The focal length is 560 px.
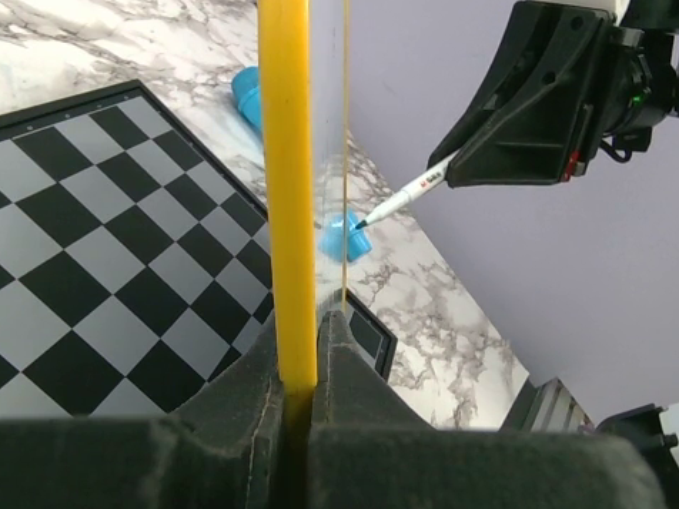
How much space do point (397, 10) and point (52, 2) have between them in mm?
495

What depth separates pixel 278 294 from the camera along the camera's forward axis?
0.085 meters

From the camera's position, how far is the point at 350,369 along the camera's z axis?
98mm

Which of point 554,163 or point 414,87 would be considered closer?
point 554,163

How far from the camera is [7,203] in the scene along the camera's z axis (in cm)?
29.5

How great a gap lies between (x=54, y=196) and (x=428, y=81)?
0.609 metres

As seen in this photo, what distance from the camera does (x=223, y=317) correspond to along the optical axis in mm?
358

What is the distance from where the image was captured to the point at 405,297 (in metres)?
0.625

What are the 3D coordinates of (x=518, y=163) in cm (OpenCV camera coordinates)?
(10.5, -5.3, 32.8)

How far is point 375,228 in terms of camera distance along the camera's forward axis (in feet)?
2.234

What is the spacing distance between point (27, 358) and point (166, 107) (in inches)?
10.74

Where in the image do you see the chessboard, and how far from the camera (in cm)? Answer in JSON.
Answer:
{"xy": [30, 263], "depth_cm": 28.2}

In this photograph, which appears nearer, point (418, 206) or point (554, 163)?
point (554, 163)

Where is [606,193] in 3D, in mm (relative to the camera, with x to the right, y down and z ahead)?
(345, -79, 721)

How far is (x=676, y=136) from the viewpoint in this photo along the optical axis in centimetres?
67.6

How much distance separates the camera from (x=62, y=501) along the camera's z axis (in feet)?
0.098

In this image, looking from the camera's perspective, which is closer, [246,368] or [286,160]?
[286,160]

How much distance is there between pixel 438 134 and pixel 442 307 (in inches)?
10.70
